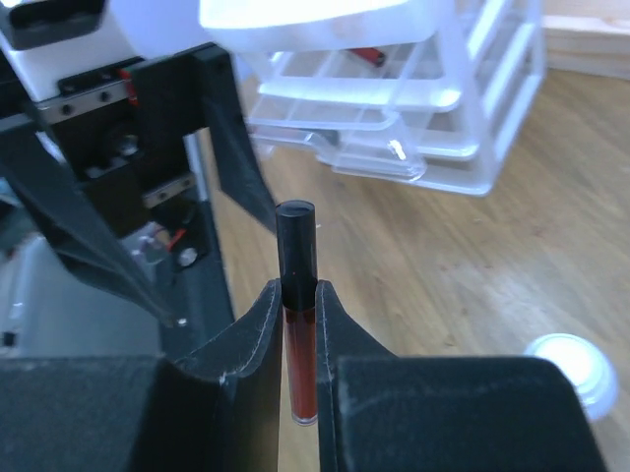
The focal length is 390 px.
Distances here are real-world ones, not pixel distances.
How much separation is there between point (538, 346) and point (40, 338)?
82.3 cm

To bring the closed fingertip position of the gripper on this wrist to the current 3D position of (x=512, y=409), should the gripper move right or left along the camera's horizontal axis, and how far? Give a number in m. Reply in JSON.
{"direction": "right", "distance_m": 0.022}

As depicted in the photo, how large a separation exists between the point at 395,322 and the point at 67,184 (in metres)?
0.298

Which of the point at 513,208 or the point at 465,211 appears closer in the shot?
the point at 513,208

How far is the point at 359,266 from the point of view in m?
0.428

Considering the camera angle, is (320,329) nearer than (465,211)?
Yes

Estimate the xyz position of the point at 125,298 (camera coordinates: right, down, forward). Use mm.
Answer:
(-107, 34, 214)

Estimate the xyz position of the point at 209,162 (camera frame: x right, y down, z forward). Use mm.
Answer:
(-190, -132, 675)

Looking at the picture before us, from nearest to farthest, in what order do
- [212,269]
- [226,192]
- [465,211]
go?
[226,192] → [465,211] → [212,269]

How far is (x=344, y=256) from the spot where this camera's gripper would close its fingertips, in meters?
0.299

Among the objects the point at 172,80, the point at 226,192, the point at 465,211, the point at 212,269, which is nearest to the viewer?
the point at 172,80

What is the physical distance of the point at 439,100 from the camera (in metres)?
0.291

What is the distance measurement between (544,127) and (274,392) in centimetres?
40.8

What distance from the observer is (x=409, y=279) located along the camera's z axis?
15.44 inches

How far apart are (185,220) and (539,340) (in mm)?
533

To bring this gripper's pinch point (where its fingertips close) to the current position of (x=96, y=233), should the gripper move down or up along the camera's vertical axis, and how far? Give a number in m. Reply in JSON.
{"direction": "up", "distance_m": 0.022}

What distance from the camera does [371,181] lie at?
1.550 ft

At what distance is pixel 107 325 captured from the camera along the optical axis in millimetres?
620

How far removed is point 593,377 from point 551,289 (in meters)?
0.176

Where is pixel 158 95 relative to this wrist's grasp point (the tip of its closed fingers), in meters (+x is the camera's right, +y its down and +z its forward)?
(-0.084, -0.100, 0.069)

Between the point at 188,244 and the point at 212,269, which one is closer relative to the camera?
the point at 212,269

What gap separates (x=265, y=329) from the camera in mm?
95

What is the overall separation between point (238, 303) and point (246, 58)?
0.290 m

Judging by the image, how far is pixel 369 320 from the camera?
1.297 feet

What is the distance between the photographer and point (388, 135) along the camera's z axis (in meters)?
0.248

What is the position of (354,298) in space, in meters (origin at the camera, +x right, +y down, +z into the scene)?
(0.040, 0.065, 0.415)

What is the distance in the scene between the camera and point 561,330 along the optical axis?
307 mm
